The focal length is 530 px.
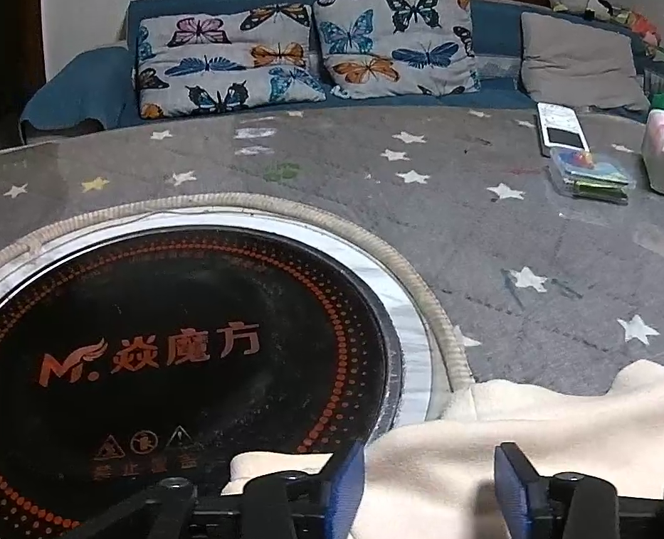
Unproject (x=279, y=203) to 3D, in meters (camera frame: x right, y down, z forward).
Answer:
(-0.036, -0.045, 0.358)

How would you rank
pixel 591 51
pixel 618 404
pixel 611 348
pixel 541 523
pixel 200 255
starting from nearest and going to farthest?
pixel 541 523, pixel 618 404, pixel 611 348, pixel 200 255, pixel 591 51

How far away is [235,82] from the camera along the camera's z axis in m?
1.613

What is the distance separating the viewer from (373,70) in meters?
1.795

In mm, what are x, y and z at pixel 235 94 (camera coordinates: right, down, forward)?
(-315, -550, 1591)

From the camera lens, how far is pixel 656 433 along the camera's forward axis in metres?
0.165

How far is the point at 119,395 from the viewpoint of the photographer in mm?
218

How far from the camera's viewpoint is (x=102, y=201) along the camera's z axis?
1.206 ft

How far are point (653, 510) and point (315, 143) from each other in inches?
16.19

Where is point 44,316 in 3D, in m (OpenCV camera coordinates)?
(-0.161, 0.021, 0.262)

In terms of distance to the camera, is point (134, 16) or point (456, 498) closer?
point (456, 498)

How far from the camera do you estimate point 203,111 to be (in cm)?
154.0

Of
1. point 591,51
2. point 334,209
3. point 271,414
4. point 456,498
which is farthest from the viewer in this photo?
point 591,51

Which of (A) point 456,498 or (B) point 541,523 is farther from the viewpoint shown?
(A) point 456,498

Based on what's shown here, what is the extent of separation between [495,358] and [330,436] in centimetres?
8.6

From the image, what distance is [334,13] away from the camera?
1763 millimetres

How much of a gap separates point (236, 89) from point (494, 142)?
1296 millimetres

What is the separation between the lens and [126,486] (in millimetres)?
179

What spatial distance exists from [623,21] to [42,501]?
2.820 metres

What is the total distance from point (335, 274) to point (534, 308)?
0.361 feet

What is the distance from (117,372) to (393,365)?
0.423ft

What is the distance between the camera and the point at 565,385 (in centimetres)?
21.5

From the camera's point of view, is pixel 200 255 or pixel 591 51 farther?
pixel 591 51
